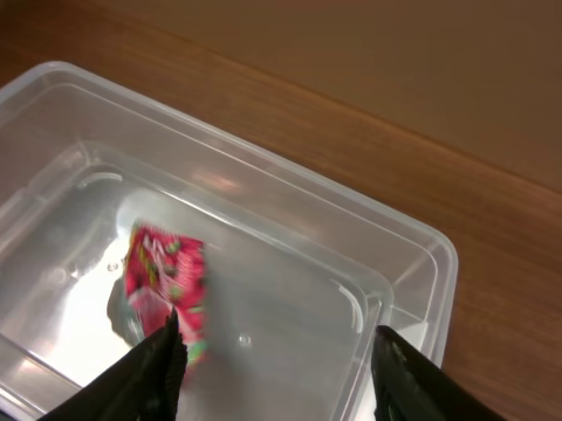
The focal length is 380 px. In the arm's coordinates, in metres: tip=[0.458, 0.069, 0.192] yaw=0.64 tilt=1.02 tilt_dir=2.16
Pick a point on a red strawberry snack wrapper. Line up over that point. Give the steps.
Red strawberry snack wrapper: pixel (164, 270)
Going straight down, the gripper lands at: (251, 411)
Error right in the picture: about -0.073 m
Error up in the picture: about 0.095 m
Picture right, in the arm's axes = (cos(yaw), sin(yaw)) = (cos(0.64), sin(0.64)) = (0.802, 0.597)
Picture up, in the arm's axes = (-sin(yaw), cos(yaw)) = (-0.597, 0.802)
Move = error right * picture right + error up * picture up = -0.073 * (0.802, 0.597) + 0.095 * (-0.597, 0.802) = (-0.115, 0.033) m
Goal = tip + move = (0.458, 0.069) + (-0.115, 0.033) = (0.343, 0.102) m
Distance to move = sqrt((-0.115)^2 + 0.033^2) = 0.120 m
Lined up before moving (within 0.02 m)? 0.120 >= 0.02, so no
